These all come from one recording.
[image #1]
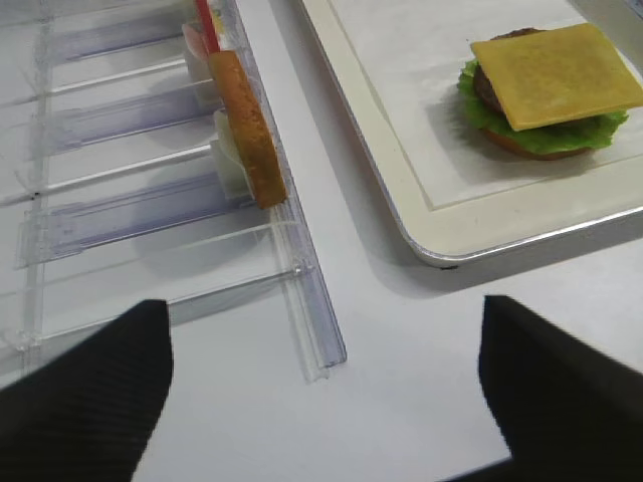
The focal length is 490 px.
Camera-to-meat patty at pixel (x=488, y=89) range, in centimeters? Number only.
34.4

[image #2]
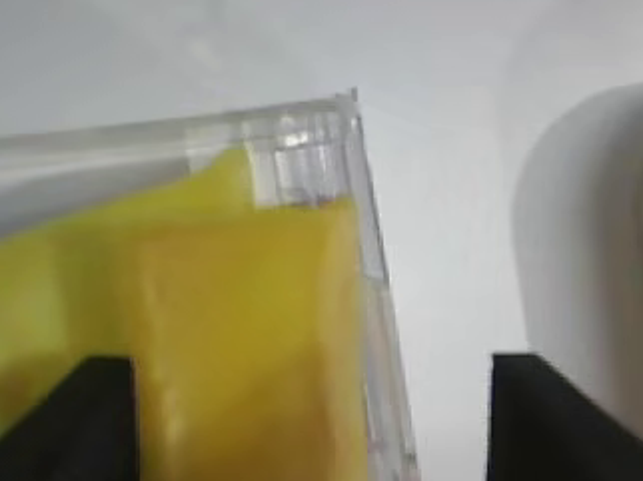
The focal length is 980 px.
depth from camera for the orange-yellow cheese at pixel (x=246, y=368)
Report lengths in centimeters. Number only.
12.6

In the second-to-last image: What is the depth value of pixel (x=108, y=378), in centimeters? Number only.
8.9

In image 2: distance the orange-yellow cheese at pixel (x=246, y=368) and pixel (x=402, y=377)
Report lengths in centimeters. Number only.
9.3

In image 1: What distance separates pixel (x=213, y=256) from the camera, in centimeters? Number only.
32.3

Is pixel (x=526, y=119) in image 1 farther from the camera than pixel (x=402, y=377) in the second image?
Yes.

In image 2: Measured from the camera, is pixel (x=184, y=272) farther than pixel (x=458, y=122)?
No.

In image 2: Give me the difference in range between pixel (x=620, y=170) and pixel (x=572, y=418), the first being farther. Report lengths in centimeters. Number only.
11.4

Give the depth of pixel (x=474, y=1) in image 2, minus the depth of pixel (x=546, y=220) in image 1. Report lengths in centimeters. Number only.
-11.0

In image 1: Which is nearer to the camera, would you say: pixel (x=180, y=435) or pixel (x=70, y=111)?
pixel (x=180, y=435)

